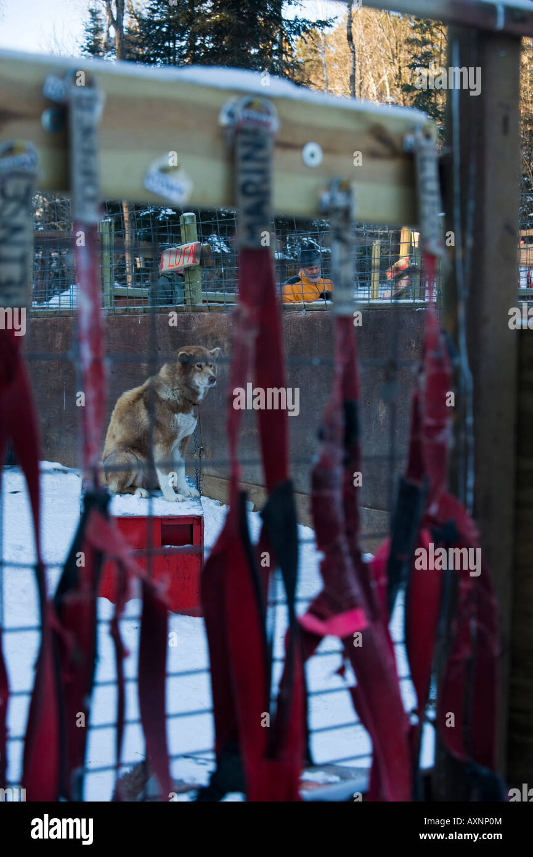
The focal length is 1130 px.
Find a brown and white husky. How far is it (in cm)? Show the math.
Pixel: (166, 431)
Edges: (126, 492), (198, 345)
Size in the image = sqrt((198 - 126)**2 + (492 - 345)**2) = 164 px
Actual size ~ 58.4 cm
Depth = focal length * actual size / size in the image = 1130 * 58.4 / 164 = 402.4 cm
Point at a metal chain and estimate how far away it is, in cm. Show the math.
Pixel: (198, 454)
Edges: (198, 410), (201, 496)
Size in the image = sqrt((201 - 198)**2 + (496 - 410)**2) = 86 px
Actual size ~ 32.8 cm
Depth = focal length * actual size / size in the image = 1130 * 32.8 / 86 = 431.0 cm
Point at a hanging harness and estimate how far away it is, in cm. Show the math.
Pixel: (90, 535)
Edges: (80, 797), (85, 82)
Size in the image = sqrt((85 - 80)**2 + (797 - 82)**2) = 715 px
Actual size ~ 89.2 cm
Depth = focal length * actual size / size in the image = 1130 * 89.2 / 715 = 141.0 cm
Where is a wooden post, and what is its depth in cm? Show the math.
Pixel: (487, 327)
Edges: (464, 795), (487, 33)
Size in the image = sqrt((487 - 464)**2 + (795 - 33)**2) = 762 px
Actual size ~ 106.1 cm
Depth = focal length * actual size / size in the image = 1130 * 106.1 / 762 = 157.3 cm
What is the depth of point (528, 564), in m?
1.62
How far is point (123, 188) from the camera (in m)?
1.44
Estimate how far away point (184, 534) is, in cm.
312.8
